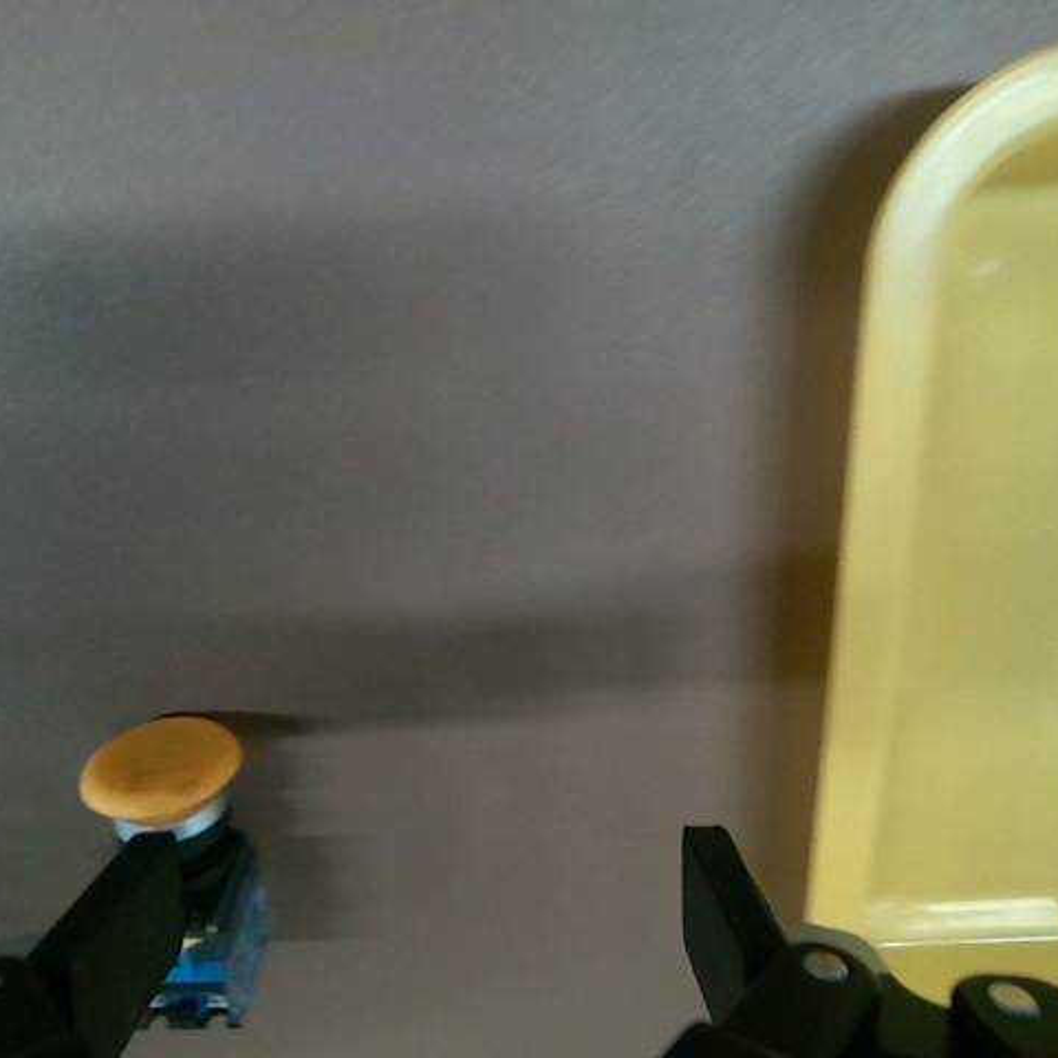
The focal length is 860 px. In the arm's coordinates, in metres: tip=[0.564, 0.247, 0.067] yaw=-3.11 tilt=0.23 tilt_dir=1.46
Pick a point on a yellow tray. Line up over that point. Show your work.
Yellow tray: at (1003, 805)
Spot straight below the gripper: (452, 669)
Gap right in the image ≈ 0.157 m
Gap up in the image ≈ -0.046 m
Image right, in the arm's axes = (cos(yaw), sin(yaw)) = (cos(-3.11), sin(-3.11)) = (-1.000, -0.032)
Image up, in the arm's axes = (-sin(yaw), cos(yaw)) = (0.032, -1.000)
Move = gap right * image right + gap up * image up = 0.157 * (-1.000, -0.032) + (-0.046) * (0.032, -1.000) = (-0.158, 0.041) m
Goal = tip + move = (0.564, 0.247) + (-0.158, 0.041) = (0.406, 0.288) m
Distance to move = sqrt((-0.158)^2 + 0.041^2) = 0.163 m
Lined up to begin with (within 0.02 m)? 0.163 >= 0.02, so no
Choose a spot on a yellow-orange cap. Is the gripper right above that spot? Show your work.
Yellow-orange cap: at (157, 772)
Spot straight below the gripper: (452, 669)
Gap right in the image ≈ -0.074 m
Gap up in the image ≈ -0.016 m
Image right, in the arm's axes = (cos(yaw), sin(yaw)) = (cos(-3.11), sin(-3.11)) = (-1.000, -0.032)
Image up, in the arm's axes = (-sin(yaw), cos(yaw)) = (0.032, -1.000)
Move = gap right * image right + gap up * image up = -0.074 * (-1.000, -0.032) + (-0.016) * (0.032, -1.000) = (0.073, 0.018) m
Goal = tip + move = (0.564, 0.247) + (0.073, 0.018) = (0.637, 0.265) m
Distance to move = sqrt(0.073^2 + 0.018^2) = 0.075 m
Lined up (within 0.02 m)? 0.075 >= 0.02, so no
